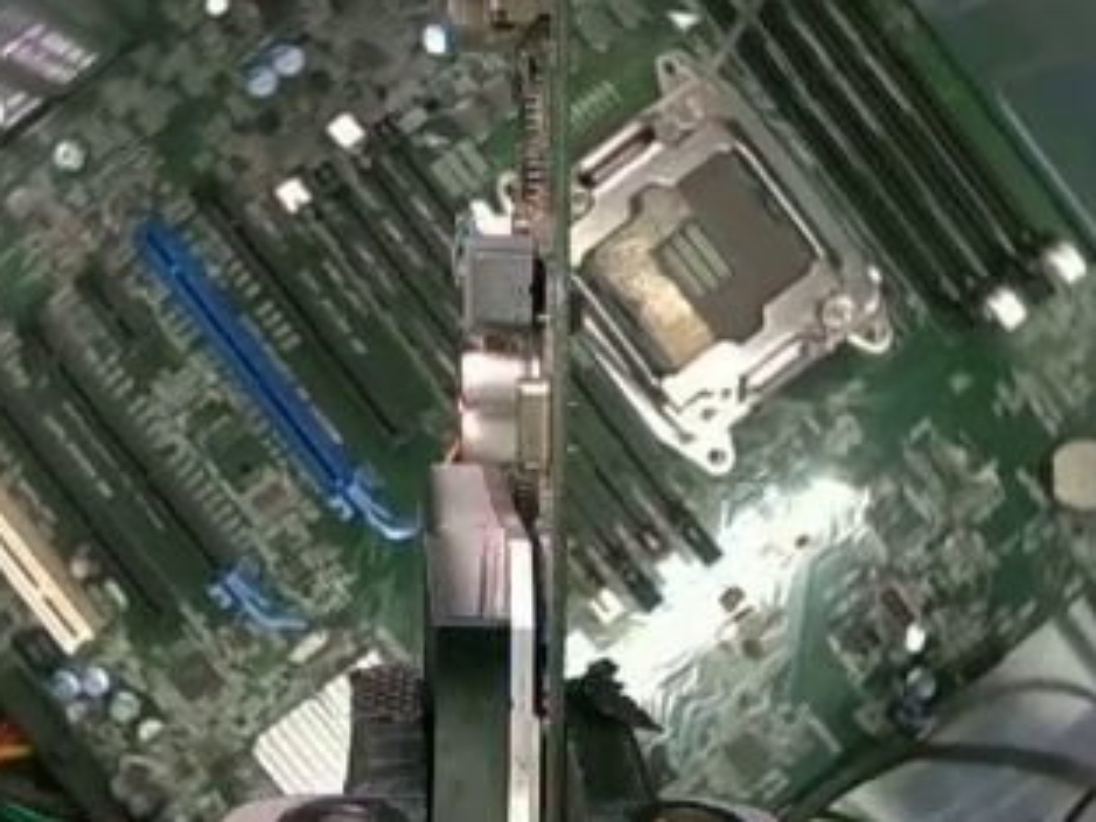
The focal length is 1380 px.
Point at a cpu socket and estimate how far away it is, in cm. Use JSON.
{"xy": [719, 274], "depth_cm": 38.2}
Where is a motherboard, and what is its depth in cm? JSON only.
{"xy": [134, 390], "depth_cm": 38.4}
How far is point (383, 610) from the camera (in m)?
0.39
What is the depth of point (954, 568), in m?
0.39
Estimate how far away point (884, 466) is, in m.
0.39
